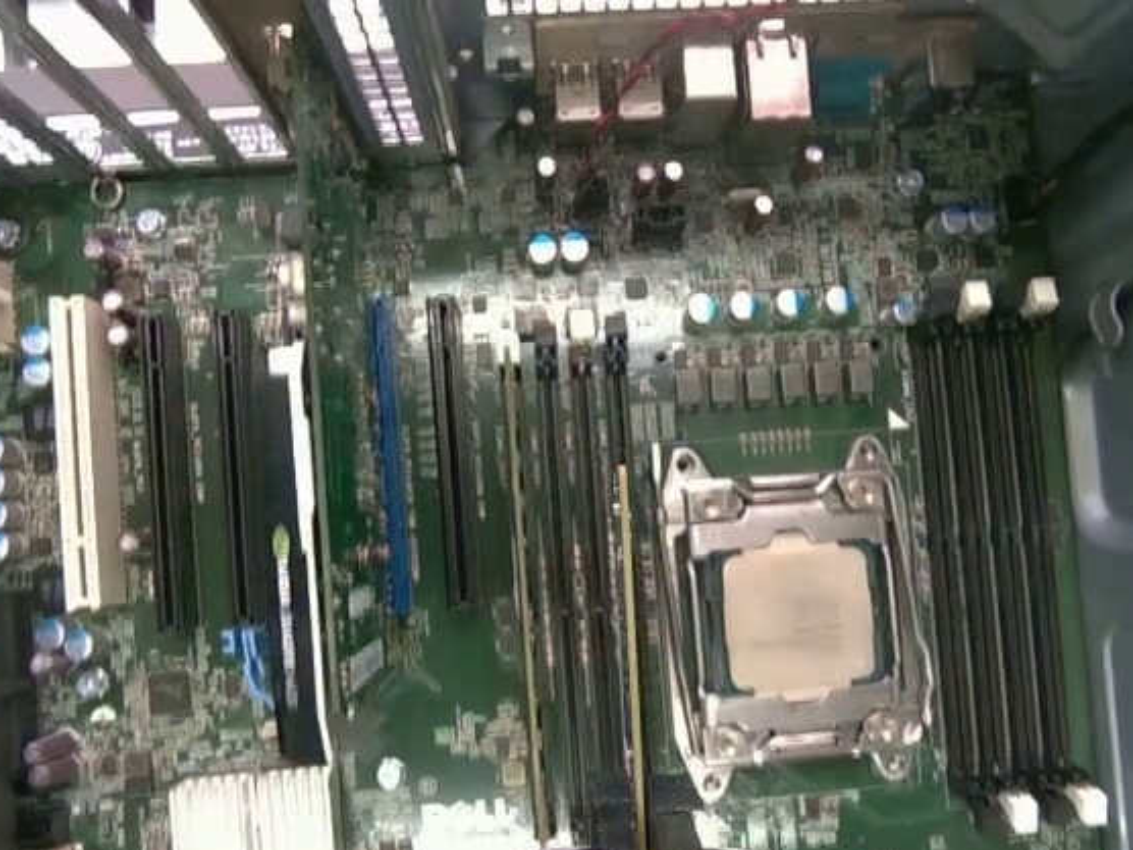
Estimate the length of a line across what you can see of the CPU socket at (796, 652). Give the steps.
Real span ≈ 8.4 cm
Edge pixels: (778, 475), (808, 759)
Apparent span = √((808 - 778)² + (759 - 475)²) = 286 px
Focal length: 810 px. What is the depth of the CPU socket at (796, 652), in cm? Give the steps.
Depth = focal length × real span / apparent span = 810 × 8.4 / 286 = 23.8 cm
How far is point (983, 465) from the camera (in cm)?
24.7
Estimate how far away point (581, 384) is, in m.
0.24
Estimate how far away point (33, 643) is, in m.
0.22
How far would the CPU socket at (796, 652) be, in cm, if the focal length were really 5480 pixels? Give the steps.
Depth = focal length × real span / apparent span = 5480 × 8.4 / 286 = 161.0 cm
